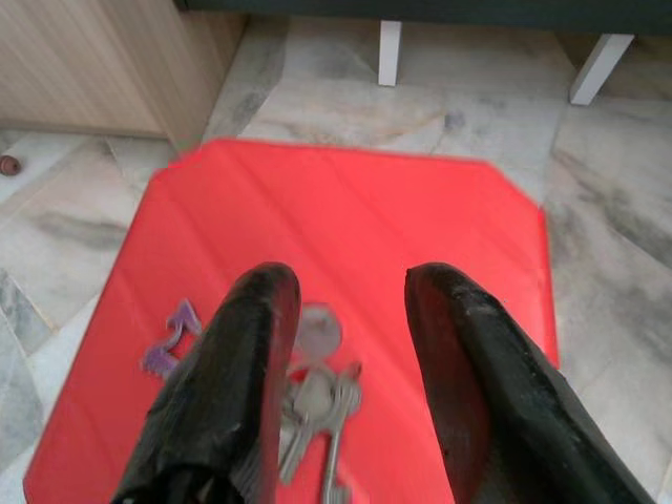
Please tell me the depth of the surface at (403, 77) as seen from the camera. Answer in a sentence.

The scene depth at the surface at (403, 77) is 92.7 centimeters.

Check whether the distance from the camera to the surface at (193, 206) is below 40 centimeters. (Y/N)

Y

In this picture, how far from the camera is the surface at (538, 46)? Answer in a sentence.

The surface at (538, 46) has a depth from the camera of 94.7 centimeters.

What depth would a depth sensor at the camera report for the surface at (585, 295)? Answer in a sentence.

The surface at (585, 295) has a depth from the camera of 68.4 centimeters.

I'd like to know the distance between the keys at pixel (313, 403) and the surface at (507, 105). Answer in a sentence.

The 3D distance between the keys at pixel (313, 403) and the surface at (507, 105) comes to 84.7 centimeters.

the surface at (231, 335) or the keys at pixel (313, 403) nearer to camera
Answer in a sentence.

Of the two, the surface at (231, 335) and the keys at pixel (313, 403), the one nearest the camera is the surface at (231, 335).

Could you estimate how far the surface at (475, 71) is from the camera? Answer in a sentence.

The surface at (475, 71) lies at roughly 92.1 centimeters from the camera.

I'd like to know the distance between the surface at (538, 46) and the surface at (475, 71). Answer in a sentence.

The surface at (538, 46) and the surface at (475, 71) are 16.9 centimeters apart.

